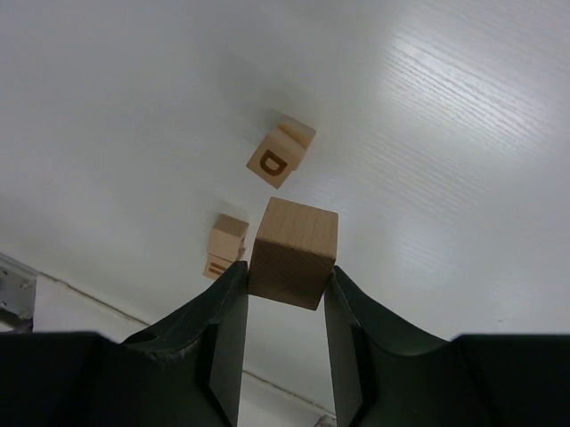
### Which lies at the greater depth: the surface at column 148, row 272 or the surface at column 298, row 243?
surface at column 148, row 272

### Where along the depth axis is the surface at column 157, row 139, counting from the camera? In meters, please. Just the number.
0.326

### Report the depth value at the surface at column 30, row 21. In meters, please. Just the number.
0.297

### At what distance from the camera does the surface at column 473, row 52 appear? In meters, please. Just the number.
0.249

### So how far away from us is the surface at column 457, row 84 in this picture? In meters, please. Just the number.
0.260

### i need the depth for the surface at column 108, row 94
In meters, please. Just the number.
0.314

### Measure how far the surface at column 148, row 272 and the surface at column 473, row 52 are from each other. In meters, please. Just the number.
0.382

